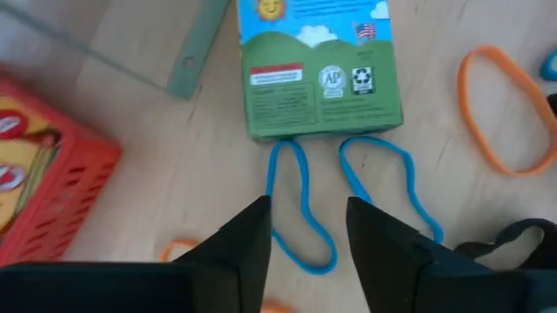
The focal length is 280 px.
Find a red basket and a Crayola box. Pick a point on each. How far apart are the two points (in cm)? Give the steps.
Red basket: at (41, 233), depth ≈ 12.8 cm
Crayola box: at (319, 72), depth ≈ 13.2 cm
Offset in the image plane ≈ 14.9 cm
Depth offset = 13.2 - 12.8 = 0.4 cm
Total distance = sqrt(offset in the image plane^2 + depth offset^2) = sqrt(14.9^2 + 0.4^2) = 14.9 cm
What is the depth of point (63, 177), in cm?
12.1
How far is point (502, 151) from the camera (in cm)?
15.3
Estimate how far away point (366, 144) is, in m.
0.157
